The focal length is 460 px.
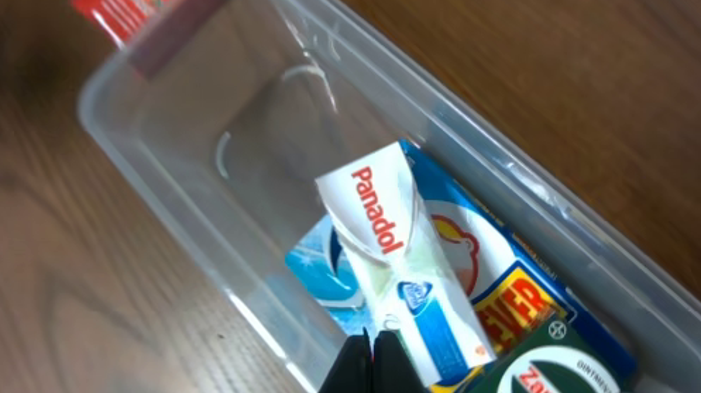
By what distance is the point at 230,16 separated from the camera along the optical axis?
0.353 meters

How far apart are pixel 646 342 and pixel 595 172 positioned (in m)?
0.101

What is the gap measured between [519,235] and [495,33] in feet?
0.450

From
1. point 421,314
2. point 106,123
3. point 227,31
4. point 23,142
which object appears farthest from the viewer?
point 23,142

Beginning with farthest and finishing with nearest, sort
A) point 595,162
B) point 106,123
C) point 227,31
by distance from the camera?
point 227,31, point 595,162, point 106,123

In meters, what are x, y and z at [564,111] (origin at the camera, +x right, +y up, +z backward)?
(0.135, 0.053, -0.282)

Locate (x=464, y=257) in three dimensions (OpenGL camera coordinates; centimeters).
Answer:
(6.2, -3.3, -24.6)

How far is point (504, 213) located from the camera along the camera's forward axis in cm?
26.9

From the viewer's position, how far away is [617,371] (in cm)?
20.4

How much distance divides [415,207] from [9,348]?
0.323 m

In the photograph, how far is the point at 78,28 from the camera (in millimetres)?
387

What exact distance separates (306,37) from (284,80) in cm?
3.5

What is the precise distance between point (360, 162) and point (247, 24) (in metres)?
0.171

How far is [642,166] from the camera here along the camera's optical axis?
0.871 feet

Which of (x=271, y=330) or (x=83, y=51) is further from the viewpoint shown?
(x=83, y=51)

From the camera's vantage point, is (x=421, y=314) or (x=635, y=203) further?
(x=635, y=203)

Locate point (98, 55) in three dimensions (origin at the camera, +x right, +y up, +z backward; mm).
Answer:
(-203, 114, -378)

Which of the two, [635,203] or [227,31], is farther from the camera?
[227,31]

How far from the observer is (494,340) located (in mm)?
231

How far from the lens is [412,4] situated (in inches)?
12.61

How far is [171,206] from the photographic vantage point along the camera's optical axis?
0.231 metres

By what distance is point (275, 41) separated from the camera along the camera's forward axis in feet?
1.117

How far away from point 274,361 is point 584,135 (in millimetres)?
242
